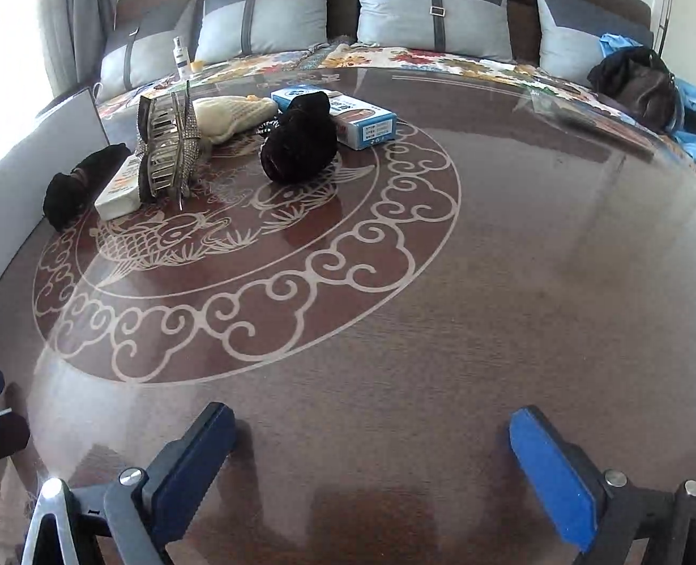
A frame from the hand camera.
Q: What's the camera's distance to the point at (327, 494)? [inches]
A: 3.7 in
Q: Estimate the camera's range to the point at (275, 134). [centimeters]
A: 17.7 cm
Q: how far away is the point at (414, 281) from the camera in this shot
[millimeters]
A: 151 mm
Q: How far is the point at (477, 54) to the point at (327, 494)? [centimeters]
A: 127.0 cm
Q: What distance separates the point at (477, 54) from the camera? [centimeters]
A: 88.7 cm
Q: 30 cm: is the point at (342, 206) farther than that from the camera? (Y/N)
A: N
